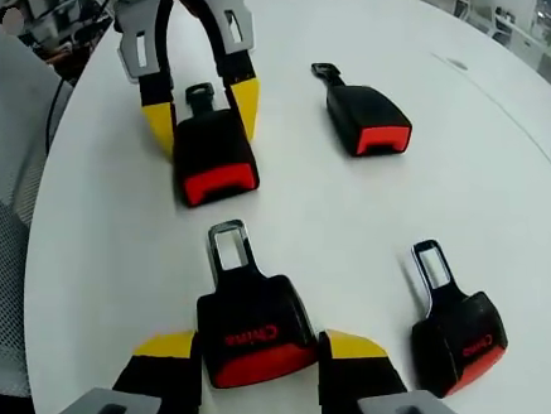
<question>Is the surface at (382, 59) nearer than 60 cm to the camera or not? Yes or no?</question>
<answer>yes</answer>
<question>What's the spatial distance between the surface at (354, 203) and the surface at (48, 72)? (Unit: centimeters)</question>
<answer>approximately 47.2 cm</answer>
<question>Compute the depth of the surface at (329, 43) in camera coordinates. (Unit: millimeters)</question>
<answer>approximately 332 mm</answer>
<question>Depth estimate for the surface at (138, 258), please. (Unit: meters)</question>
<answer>approximately 0.147 m</answer>
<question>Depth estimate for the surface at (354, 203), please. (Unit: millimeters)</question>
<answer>approximately 167 mm</answer>
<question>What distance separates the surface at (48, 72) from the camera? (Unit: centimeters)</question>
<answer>approximately 27.0 cm</answer>
